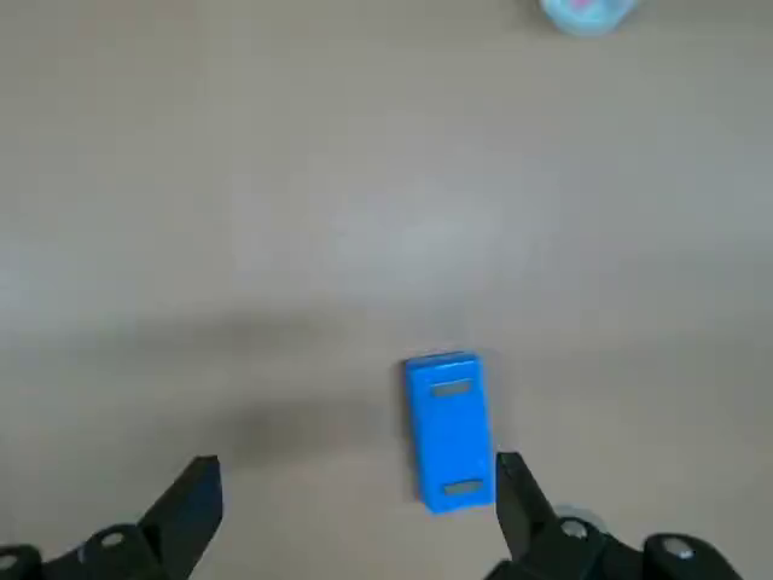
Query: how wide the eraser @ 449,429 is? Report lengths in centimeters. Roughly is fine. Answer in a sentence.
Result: The eraser @ 449,429 has a width of 6 centimeters.
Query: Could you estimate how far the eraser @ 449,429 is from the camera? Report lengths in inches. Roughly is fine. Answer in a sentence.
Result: The distance between the lens and the eraser @ 449,429 is 13 inches.
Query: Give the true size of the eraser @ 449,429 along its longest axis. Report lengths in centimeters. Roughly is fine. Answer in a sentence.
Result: The longest side of the eraser @ 449,429 is approximately 11 centimeters.
